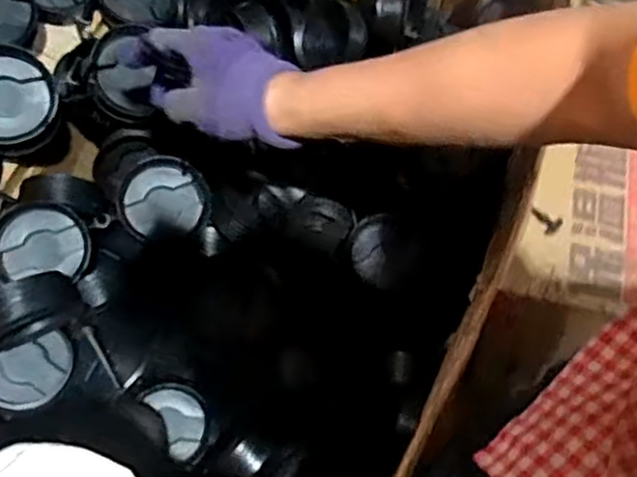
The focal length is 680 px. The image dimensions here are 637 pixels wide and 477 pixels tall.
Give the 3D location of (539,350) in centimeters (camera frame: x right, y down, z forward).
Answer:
(25.2, 12.7, 76.9)

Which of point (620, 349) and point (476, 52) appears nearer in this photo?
point (476, 52)

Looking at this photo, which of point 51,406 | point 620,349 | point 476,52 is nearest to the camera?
point 476,52

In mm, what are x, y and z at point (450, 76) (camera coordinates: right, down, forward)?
(76, -94, 386)

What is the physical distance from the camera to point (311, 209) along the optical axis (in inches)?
25.32

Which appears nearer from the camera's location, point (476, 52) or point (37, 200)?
point (476, 52)

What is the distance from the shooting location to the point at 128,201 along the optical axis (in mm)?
593

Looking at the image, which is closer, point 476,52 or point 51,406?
point 476,52

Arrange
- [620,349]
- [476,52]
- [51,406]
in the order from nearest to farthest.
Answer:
1. [476,52]
2. [620,349]
3. [51,406]

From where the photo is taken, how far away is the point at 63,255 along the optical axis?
571mm

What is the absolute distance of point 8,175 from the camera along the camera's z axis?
0.588 meters

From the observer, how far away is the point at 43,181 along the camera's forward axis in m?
0.572

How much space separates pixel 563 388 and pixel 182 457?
0.337 m

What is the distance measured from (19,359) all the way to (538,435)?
0.392 m

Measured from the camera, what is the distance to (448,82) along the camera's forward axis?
1.269ft

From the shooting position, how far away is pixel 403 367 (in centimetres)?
61.2

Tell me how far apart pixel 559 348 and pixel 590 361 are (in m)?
0.293

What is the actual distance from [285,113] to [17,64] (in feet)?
0.838

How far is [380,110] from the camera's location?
409 mm

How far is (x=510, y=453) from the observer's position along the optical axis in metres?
0.459

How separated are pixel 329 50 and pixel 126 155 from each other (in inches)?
8.93

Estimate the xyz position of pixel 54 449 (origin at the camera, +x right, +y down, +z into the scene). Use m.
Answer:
(-0.137, 0.109, 0.365)

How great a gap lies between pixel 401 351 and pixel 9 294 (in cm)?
32.1
